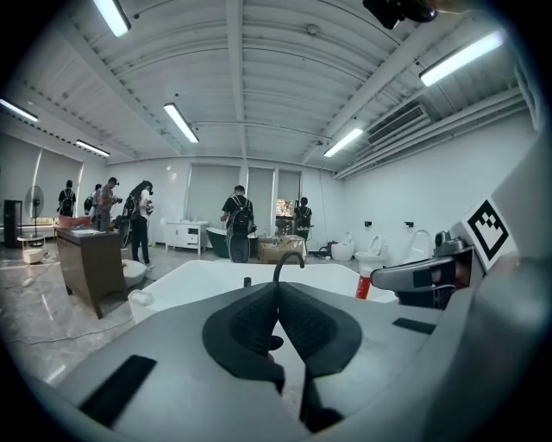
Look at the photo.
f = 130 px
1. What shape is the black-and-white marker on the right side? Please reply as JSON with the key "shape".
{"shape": "square"}
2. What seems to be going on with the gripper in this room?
The gripper is being held over or near a white tub, perhaps to clean it or handle something there, though the exact task isn't clear.
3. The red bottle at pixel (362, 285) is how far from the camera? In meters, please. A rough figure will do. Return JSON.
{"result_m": 0.7}
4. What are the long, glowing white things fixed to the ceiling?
They are ceiling lights.
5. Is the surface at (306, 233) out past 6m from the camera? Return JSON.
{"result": false}
